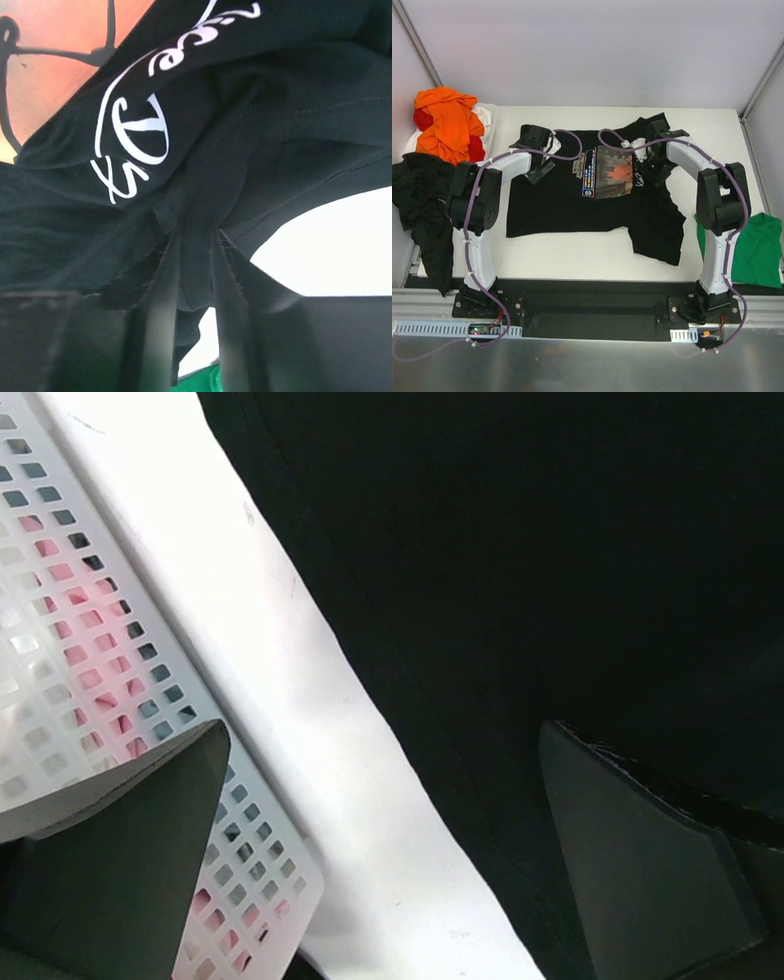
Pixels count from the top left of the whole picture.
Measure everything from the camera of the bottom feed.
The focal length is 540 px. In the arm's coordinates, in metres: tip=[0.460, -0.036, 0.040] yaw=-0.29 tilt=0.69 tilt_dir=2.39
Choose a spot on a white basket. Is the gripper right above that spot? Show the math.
White basket: at (42, 576)
Going straight down, the gripper lands at: (433, 685)
Error right in the picture ≈ -0.146 m
Error up in the picture ≈ 0.015 m
Picture right, in the arm's axes = (cos(yaw), sin(yaw)) = (cos(-0.29), sin(-0.29)) = (0.958, -0.286)
Picture up, in the arm's axes = (-sin(yaw), cos(yaw)) = (0.286, 0.958)
Move = error right · picture right + error up · picture up = -0.146 · (0.958, -0.286) + 0.015 · (0.286, 0.958) = (-0.136, 0.056) m
New position = tip + move = (0.460, -0.036) + (-0.136, 0.056) = (0.324, 0.020) m
Length of the move = √((-0.136)² + 0.056²) = 0.147 m
Lined up (within 0.02 m)? 0.147 ≥ 0.02, so no
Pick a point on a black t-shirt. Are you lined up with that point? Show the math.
Black t-shirt: at (564, 521)
Going straight down, the gripper lands at: (433, 685)
Error right in the picture ≈ 0.031 m
Error up in the picture ≈ 0.057 m
Picture right, in the arm's axes = (cos(yaw), sin(yaw)) = (cos(-0.29), sin(-0.29)) = (0.958, -0.286)
Picture up, in the arm's axes = (-sin(yaw), cos(yaw)) = (0.286, 0.958)
Move = error right · picture right + error up · picture up = 0.031 · (0.958, -0.286) + 0.057 · (0.286, 0.958) = (0.046, 0.046) m
New position = tip + move = (0.460, -0.036) + (0.046, 0.046) = (0.506, 0.010) m
Length of the move = √(0.046² + 0.046²) = 0.065 m
Lined up (within 0.02 m)? 0.065 ≥ 0.02, so no
